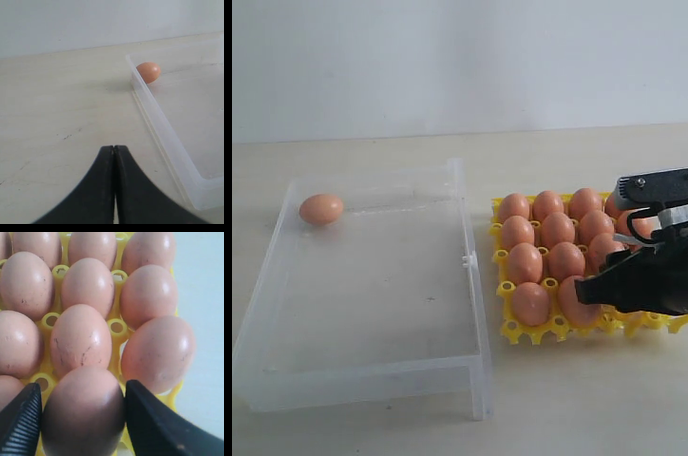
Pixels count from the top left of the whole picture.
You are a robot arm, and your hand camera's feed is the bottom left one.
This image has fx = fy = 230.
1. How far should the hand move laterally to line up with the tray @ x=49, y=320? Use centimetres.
2.3 centimeters to the left, more or less.
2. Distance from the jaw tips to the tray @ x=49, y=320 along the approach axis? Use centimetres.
That'd be 6.4 centimeters.
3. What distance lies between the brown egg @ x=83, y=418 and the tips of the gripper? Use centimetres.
approx 2.3 centimeters
